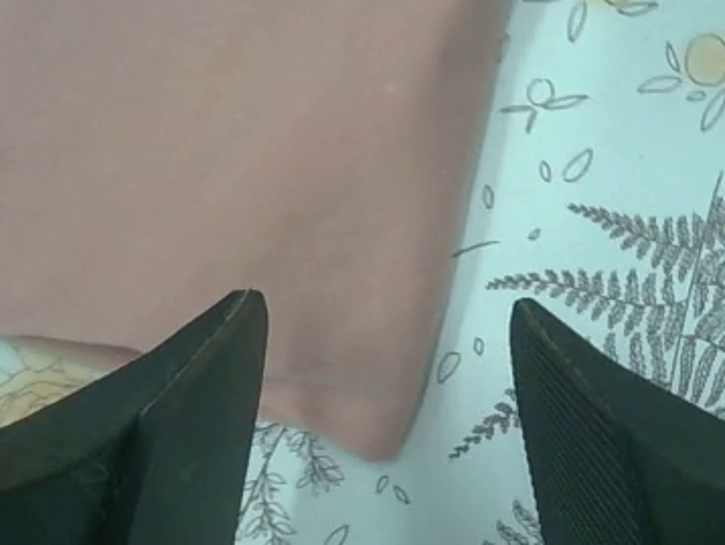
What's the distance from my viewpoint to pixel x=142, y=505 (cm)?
Around 8.4 centimeters.

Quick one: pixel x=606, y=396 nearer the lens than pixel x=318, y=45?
yes

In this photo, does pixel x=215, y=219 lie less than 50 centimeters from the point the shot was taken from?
yes

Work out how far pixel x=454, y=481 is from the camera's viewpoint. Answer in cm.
Depth: 20.0 centimeters.

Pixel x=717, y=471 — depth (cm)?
Roughly 7.0 centimeters.

